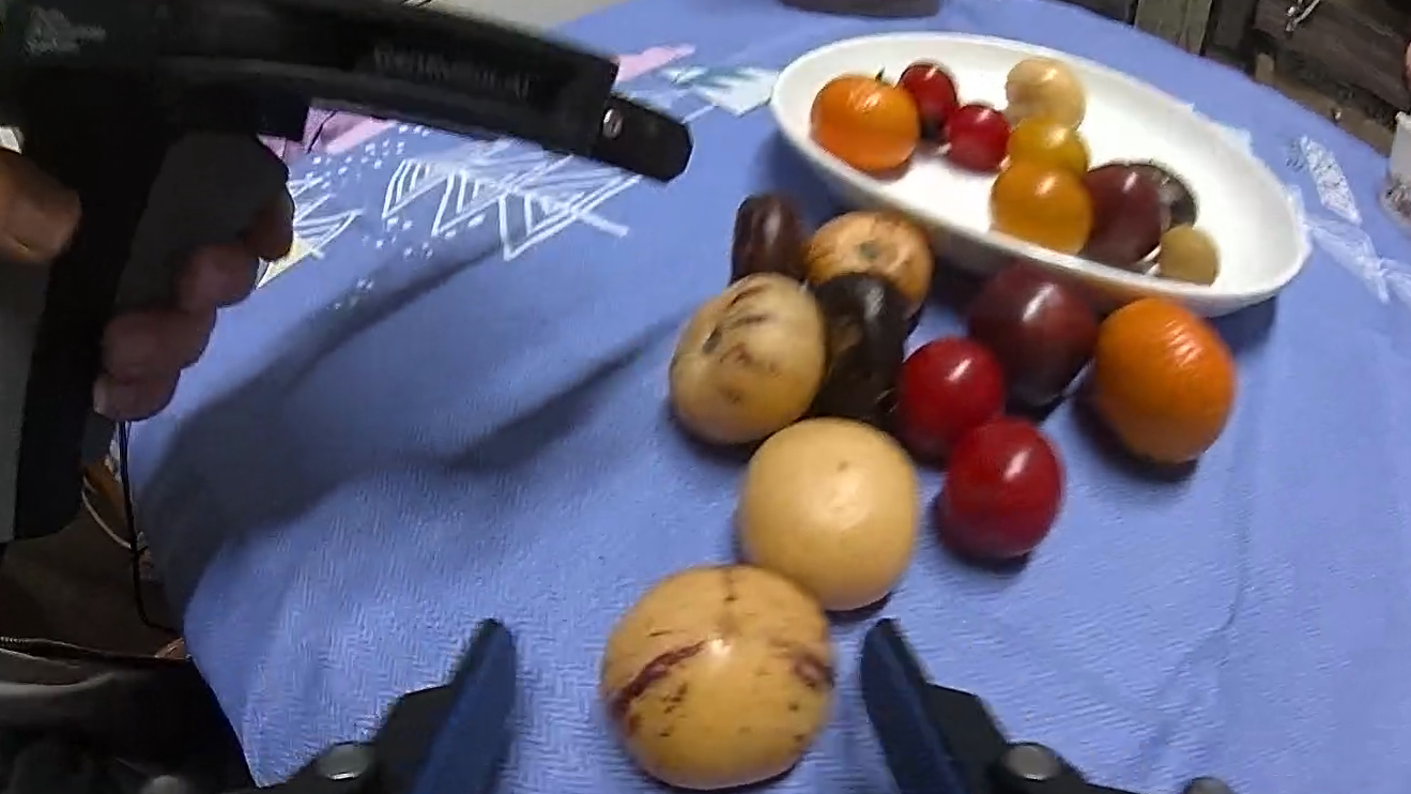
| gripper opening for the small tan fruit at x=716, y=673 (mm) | 42 |
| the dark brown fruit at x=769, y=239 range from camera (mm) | 180 |
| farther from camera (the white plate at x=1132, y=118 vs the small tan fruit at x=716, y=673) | white plate |
